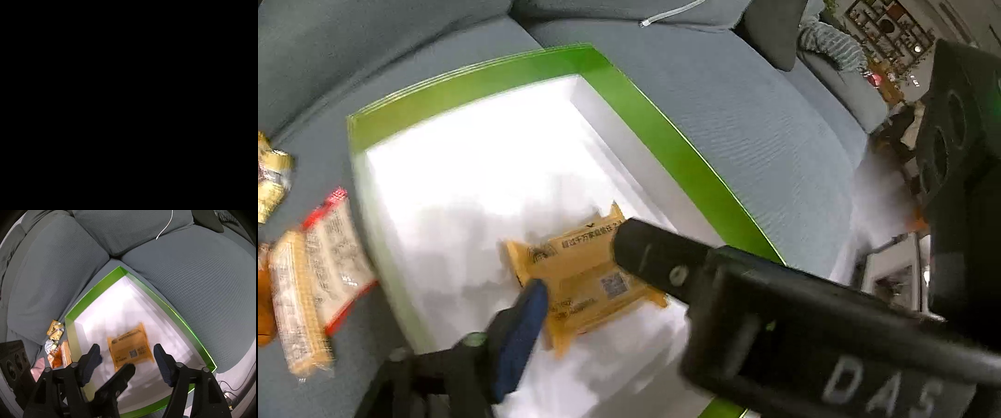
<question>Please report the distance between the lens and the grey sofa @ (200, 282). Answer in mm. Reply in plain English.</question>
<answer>Relative to the camera, the grey sofa @ (200, 282) sits at a depth of 190mm.</answer>
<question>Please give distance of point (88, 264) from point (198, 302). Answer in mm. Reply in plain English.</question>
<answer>Point (88, 264) and point (198, 302) are 402mm apart.</answer>
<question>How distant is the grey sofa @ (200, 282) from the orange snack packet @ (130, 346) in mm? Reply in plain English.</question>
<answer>A straight line from the orange snack packet @ (130, 346) to the grey sofa @ (200, 282) would be 233mm long.</answer>
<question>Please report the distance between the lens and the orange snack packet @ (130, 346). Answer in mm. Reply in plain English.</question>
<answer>The orange snack packet @ (130, 346) is at a depth of 169mm.</answer>
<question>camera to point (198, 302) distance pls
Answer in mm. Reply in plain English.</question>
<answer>Point (198, 302) sits 181mm from the camera.</answer>
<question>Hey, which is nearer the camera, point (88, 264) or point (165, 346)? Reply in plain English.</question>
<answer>Of point (88, 264) and point (165, 346), nearest the camera position is point (165, 346).</answer>
